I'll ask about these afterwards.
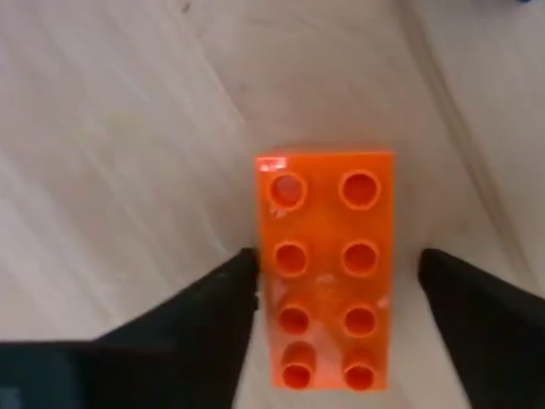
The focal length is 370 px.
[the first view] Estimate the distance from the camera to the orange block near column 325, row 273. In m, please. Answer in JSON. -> {"answer_m": 0.081}
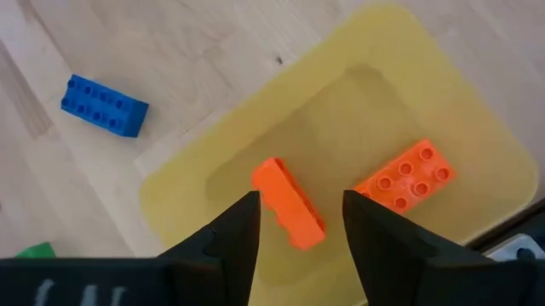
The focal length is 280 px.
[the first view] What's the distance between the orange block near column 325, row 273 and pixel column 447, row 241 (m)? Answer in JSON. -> {"answer_m": 0.033}
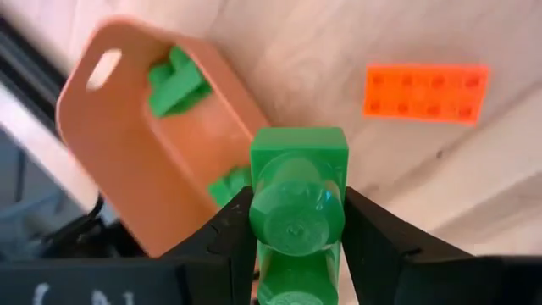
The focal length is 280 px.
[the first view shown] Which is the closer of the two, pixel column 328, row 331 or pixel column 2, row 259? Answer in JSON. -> {"answer": "pixel column 328, row 331"}
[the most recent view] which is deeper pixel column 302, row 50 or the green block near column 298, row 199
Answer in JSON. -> {"answer": "pixel column 302, row 50"}
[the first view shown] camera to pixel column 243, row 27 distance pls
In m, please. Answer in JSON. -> {"answer_m": 0.084}
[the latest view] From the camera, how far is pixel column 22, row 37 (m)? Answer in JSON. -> {"answer_m": 0.316}
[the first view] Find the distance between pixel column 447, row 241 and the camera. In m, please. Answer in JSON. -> {"answer_m": 0.087}
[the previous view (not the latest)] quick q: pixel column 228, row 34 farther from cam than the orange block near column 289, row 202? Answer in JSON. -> {"answer": true}
